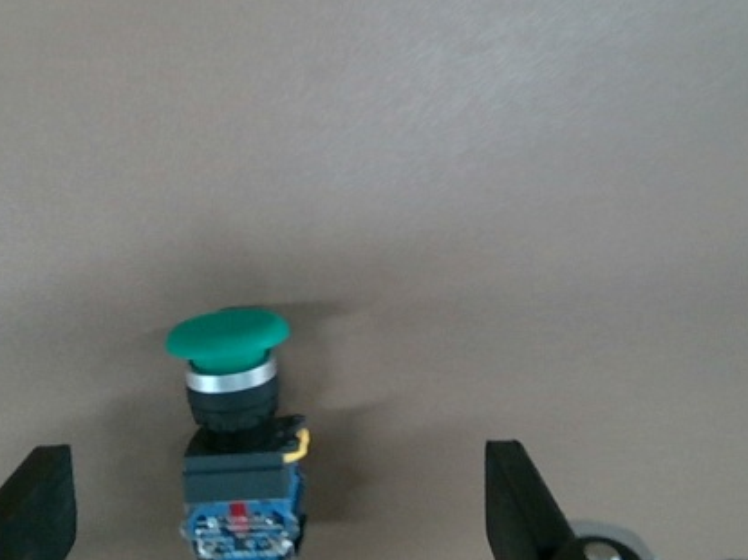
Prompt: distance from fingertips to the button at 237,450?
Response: Distance is 5.5 cm.

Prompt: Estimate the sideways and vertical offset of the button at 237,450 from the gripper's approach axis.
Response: Move 1.6 cm left and 2.2 cm down.

